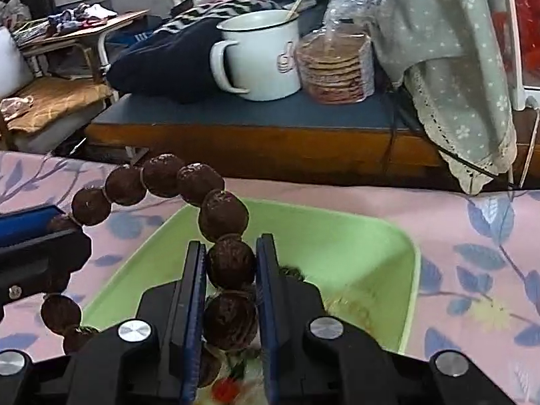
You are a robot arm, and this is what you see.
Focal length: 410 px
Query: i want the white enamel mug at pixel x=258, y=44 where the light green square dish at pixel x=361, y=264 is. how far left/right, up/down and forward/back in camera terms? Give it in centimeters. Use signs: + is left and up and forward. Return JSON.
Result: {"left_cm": -5.9, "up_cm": -18.7, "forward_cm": -16.1}
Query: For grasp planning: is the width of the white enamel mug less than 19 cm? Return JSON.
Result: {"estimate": true}
